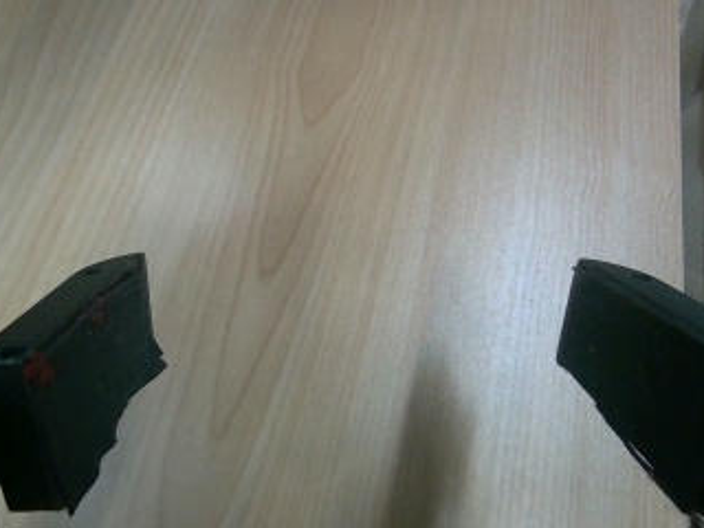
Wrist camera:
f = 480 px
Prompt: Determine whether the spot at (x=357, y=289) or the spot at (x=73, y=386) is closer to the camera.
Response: the spot at (x=73, y=386)

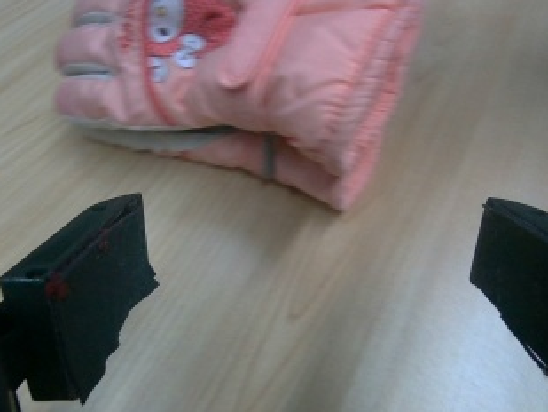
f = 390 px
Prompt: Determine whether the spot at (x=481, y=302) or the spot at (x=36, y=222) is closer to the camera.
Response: the spot at (x=481, y=302)

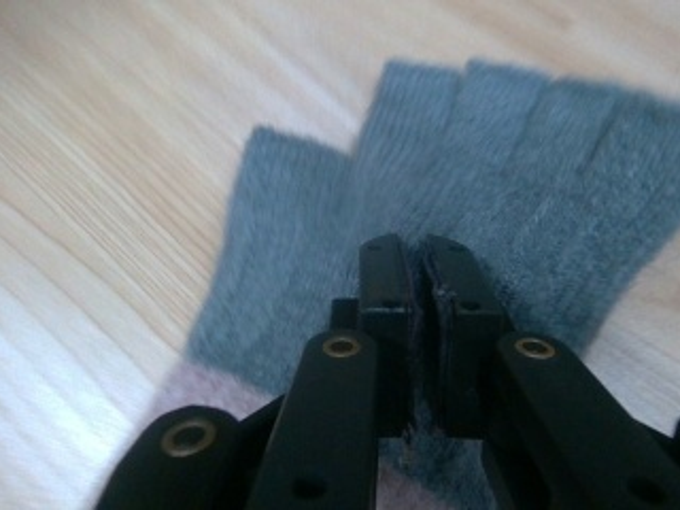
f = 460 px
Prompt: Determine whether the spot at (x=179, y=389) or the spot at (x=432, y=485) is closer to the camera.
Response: the spot at (x=432, y=485)

